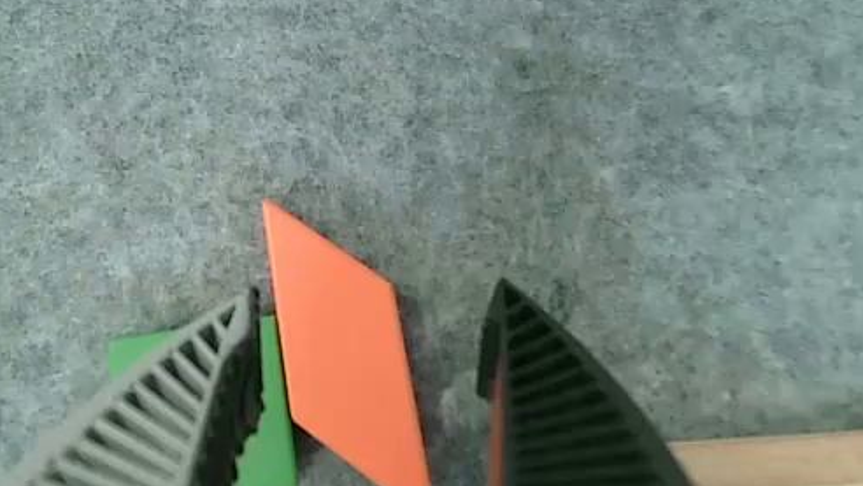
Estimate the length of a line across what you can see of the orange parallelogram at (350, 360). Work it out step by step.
Physical size ≈ 2.5 cm
Opposite edges: (284, 373), (405, 351)
Apparent size = √((405 - 284)² + (373 - 351)²) = 123 px
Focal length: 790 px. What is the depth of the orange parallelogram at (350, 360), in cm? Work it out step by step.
Depth = focal length · physical size / apparent size = 790 · 2.5 / 123 = 16.1 cm
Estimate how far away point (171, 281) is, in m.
0.177
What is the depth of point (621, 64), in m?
0.193
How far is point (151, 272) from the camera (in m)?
0.178
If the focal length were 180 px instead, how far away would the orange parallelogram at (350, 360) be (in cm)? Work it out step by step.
Depth = focal length · physical size / apparent size = 180 · 2.5 / 123 = 3.7 cm
